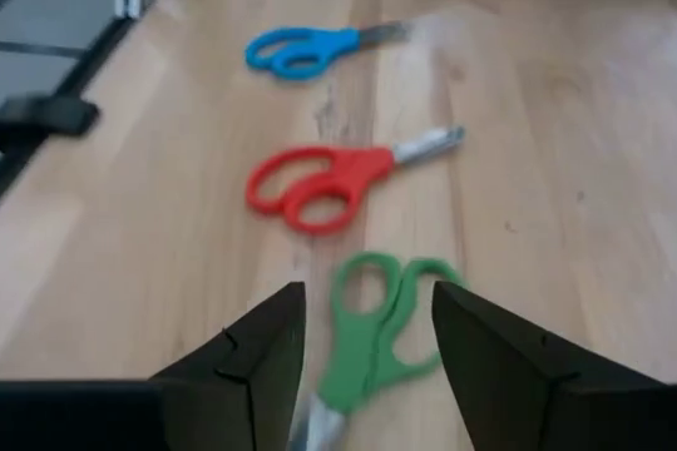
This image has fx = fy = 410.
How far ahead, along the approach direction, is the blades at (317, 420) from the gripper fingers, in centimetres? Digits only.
0.6
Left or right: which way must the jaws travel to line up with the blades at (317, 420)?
left
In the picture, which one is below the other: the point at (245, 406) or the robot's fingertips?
the point at (245, 406)
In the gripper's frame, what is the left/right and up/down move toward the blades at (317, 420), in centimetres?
1.4 left / 4.8 down
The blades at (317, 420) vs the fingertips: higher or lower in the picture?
lower
